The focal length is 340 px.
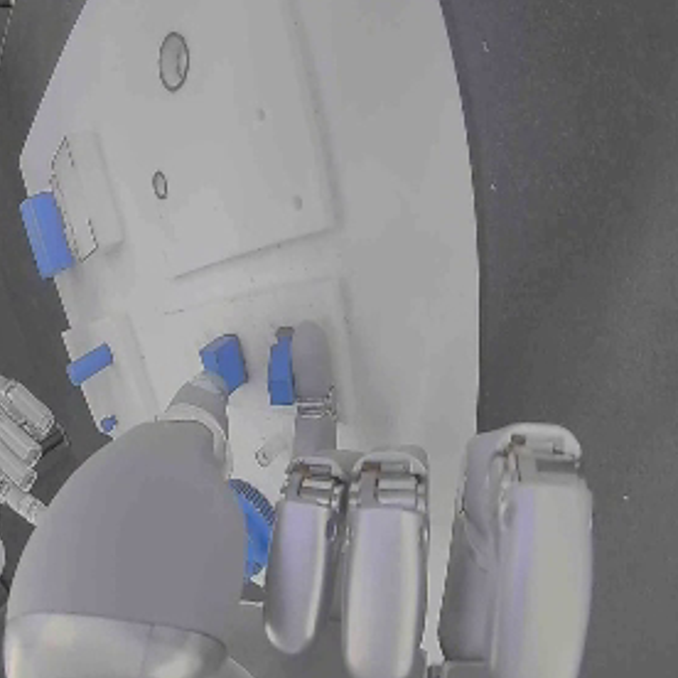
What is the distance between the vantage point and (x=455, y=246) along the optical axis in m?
0.117

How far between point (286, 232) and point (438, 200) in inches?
2.33

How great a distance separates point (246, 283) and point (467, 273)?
101mm

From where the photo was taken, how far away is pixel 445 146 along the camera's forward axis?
0.358 ft

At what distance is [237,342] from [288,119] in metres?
0.088

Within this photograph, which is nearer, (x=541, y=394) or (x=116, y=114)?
(x=541, y=394)

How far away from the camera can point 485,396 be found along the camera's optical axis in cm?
13.1

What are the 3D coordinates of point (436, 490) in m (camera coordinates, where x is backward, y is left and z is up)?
(-0.147, -0.047, -0.053)

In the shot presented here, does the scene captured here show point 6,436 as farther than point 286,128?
Yes

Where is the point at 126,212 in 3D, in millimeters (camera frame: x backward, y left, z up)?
(-189, 135, 74)

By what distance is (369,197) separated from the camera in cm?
12.5

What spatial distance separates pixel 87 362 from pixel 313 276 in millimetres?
205

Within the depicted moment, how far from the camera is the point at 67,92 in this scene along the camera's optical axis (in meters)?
0.182

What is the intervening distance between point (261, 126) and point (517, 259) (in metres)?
0.102

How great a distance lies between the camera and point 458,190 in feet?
0.366

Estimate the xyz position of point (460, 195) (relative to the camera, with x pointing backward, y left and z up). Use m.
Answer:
(-0.112, -0.042, 0.040)

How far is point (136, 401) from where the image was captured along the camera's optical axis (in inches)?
9.41

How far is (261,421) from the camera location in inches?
7.40

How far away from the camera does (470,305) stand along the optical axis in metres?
0.120

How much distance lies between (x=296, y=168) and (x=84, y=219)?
0.162 m

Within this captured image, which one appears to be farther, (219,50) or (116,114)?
(116,114)
